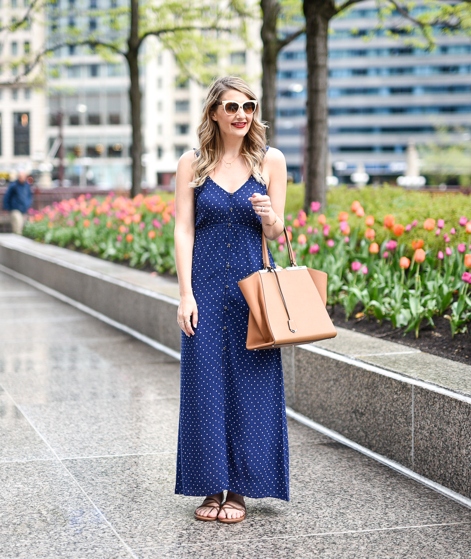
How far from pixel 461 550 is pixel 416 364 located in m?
1.48

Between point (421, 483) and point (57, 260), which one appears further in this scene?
point (57, 260)

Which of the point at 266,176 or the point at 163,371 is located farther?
the point at 163,371

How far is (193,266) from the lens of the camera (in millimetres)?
3615

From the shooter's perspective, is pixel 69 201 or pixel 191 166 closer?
pixel 191 166

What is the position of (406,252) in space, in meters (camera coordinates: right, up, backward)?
(1.55, 0.25, -7.05)

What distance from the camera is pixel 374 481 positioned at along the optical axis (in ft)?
13.7

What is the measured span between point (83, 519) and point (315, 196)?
6733 millimetres

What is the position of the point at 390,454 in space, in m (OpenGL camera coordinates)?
(0.89, -1.01, -4.46)

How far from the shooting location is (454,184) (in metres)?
73.9

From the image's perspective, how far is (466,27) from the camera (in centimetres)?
1259

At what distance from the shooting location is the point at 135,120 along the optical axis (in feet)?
53.1

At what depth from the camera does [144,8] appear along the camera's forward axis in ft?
60.7

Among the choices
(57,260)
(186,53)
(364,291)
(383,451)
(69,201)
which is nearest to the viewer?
(383,451)

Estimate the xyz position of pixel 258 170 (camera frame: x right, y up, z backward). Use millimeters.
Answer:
(105, 501, -3549)

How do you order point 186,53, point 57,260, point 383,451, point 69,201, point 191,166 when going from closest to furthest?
1. point 191,166
2. point 383,451
3. point 57,260
4. point 69,201
5. point 186,53

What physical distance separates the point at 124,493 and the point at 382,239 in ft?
14.2

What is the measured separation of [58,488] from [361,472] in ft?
5.38

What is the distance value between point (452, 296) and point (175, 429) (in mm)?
2385

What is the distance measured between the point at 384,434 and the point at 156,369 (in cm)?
293

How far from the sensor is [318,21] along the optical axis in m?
9.57

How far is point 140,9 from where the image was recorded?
1841 centimetres

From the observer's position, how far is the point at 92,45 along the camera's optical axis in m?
18.1
